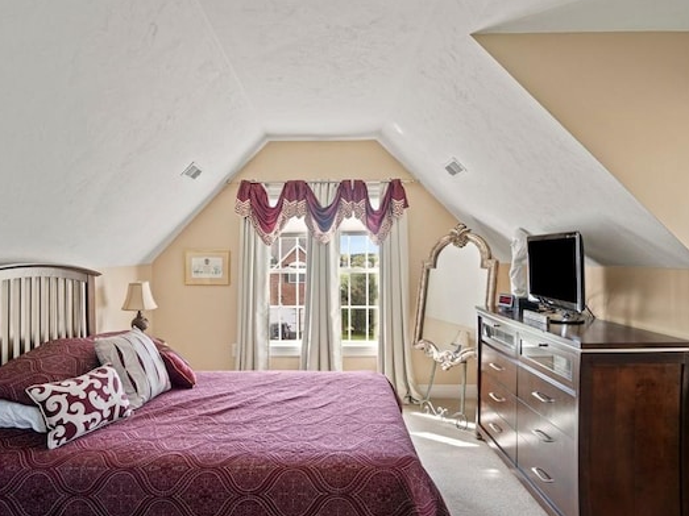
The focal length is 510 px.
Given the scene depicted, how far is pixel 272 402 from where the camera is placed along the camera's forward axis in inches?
110

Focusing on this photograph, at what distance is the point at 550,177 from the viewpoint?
2896 millimetres

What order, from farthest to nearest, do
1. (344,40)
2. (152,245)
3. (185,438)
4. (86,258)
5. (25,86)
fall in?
(152,245)
(86,258)
(344,40)
(185,438)
(25,86)

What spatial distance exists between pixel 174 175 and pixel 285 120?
106 centimetres

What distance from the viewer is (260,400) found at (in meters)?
2.82

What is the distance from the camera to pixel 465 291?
4.57 metres

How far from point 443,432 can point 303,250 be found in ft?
7.05

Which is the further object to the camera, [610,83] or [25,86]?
[610,83]

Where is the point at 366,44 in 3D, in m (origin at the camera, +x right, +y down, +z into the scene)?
(0.12, -1.12, 2.67)

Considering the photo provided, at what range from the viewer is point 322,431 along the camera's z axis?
7.68 ft

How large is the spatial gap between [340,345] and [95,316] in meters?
2.18

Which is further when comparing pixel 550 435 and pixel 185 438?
pixel 550 435

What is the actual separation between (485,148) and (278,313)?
2.74 meters

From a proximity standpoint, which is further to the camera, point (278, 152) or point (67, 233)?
point (278, 152)

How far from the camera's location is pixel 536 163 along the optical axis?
288 centimetres

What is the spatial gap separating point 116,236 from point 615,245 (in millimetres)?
3313

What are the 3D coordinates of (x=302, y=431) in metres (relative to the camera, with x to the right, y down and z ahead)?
(-0.20, 0.80, 2.34)

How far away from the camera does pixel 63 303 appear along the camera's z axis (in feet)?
10.8

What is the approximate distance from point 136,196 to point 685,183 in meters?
3.17

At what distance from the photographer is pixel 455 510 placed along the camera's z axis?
2.84 m

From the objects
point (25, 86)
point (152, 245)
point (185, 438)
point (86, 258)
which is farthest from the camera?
point (152, 245)

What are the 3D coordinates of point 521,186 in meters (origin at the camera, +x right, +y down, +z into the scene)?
(1.11, -0.45, 3.27)

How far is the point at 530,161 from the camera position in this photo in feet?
9.55
